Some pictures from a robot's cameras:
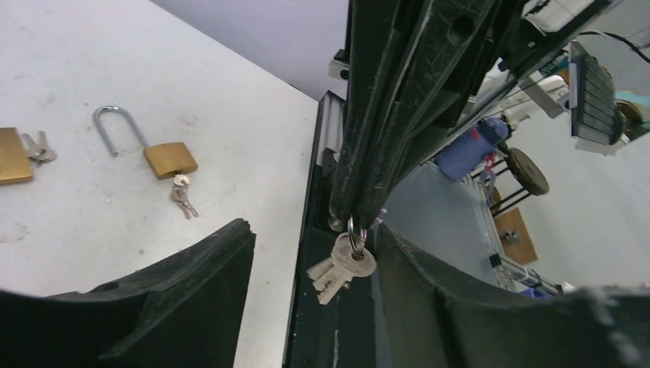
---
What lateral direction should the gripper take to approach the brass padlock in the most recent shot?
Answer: left
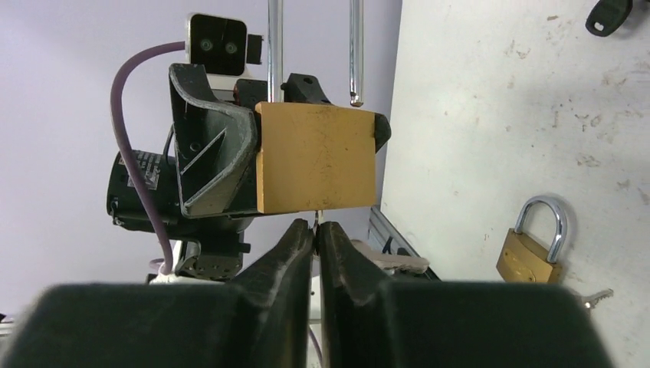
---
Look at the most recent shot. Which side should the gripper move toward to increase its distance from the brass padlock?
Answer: left
